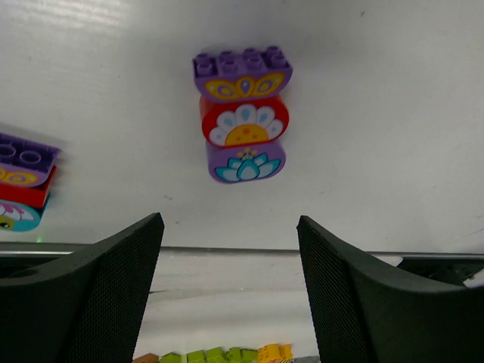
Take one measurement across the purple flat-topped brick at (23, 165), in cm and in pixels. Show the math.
Real size: about 3.6 cm
Endpoints: (18, 186), (30, 141)
Size in the image = sqrt((30 - 18)^2 + (186 - 141)^2) = 47 px
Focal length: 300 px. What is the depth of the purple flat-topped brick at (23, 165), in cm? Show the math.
Distance from the camera = focal length * real size / size in the image = 300 * 3.6 / 47 = 23.0 cm
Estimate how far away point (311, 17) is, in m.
0.196
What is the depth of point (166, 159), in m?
0.262
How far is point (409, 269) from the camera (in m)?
0.485
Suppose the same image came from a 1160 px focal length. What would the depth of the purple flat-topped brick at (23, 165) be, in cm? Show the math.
Distance from the camera = focal length * real size / size in the image = 1160 * 3.6 / 47 = 88.9 cm
